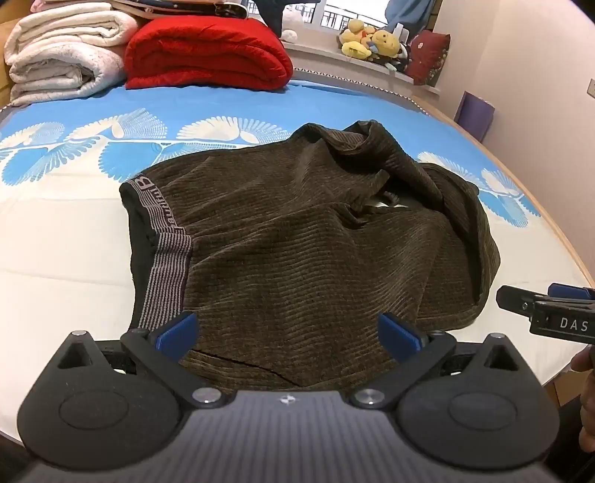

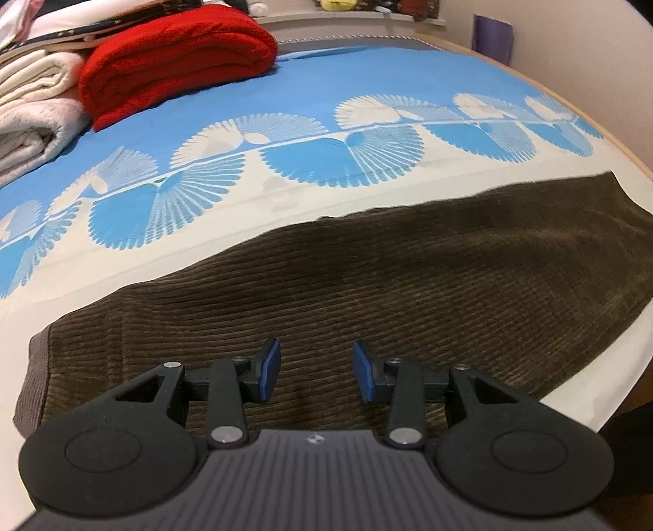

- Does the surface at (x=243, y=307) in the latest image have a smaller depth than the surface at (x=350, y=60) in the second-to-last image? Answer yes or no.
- yes
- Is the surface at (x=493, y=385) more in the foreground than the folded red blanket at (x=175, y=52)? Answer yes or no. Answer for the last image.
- yes
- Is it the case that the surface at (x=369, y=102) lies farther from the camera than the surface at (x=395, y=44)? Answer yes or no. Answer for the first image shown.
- no
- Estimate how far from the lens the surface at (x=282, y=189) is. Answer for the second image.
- 0.387 m
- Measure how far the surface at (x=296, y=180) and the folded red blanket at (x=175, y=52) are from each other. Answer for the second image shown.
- 0.579 m
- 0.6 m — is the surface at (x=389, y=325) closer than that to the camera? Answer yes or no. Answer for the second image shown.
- yes
